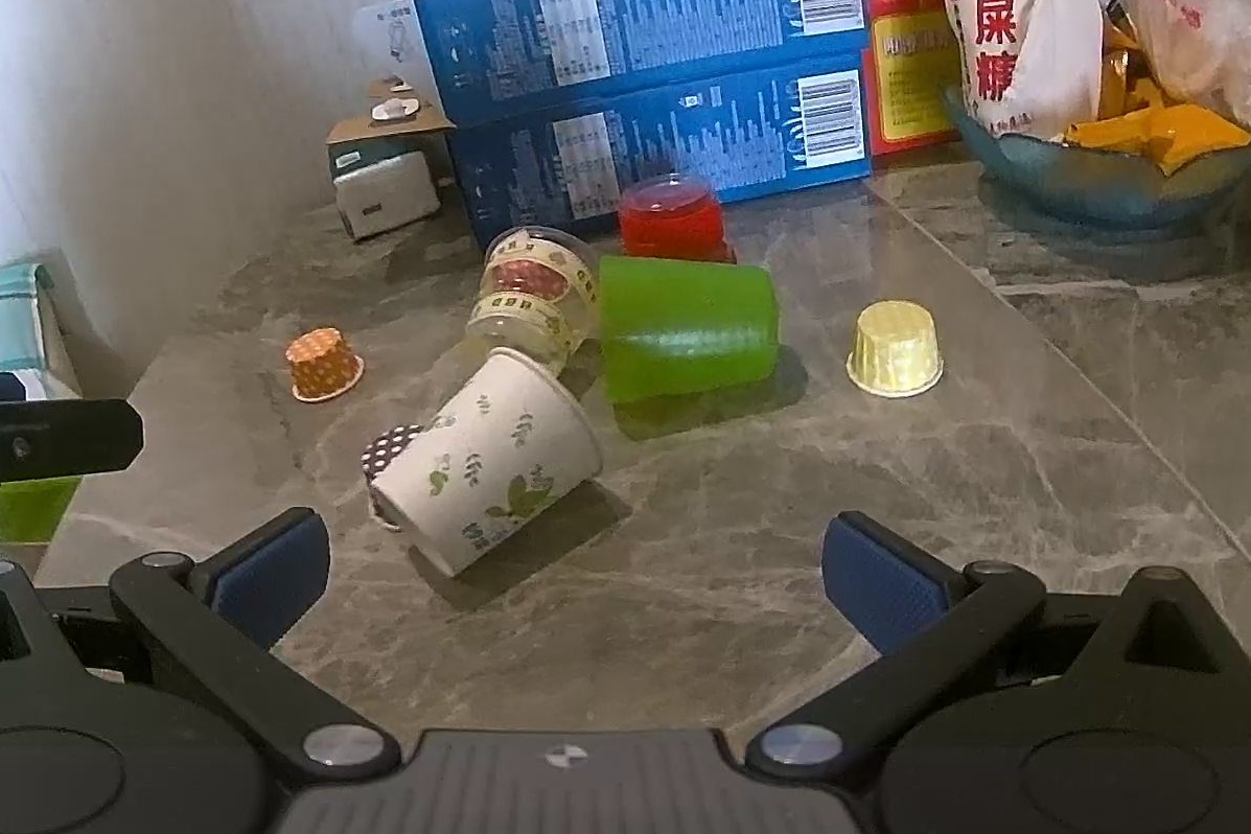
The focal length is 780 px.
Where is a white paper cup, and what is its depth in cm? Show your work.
Pixel: (513, 439)
Opposite edges: (437, 415), (537, 515)
Size in pixels = √((537 - 437)² + (515 - 415)²) = 141 px
Physical size ≈ 5.9 cm
Distance from the camera = focal length × physical size / size in pixels = 780 × 5.9 / 141 = 32.6 cm
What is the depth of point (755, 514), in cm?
32.1
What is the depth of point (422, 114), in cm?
58.7
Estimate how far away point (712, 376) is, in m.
0.38
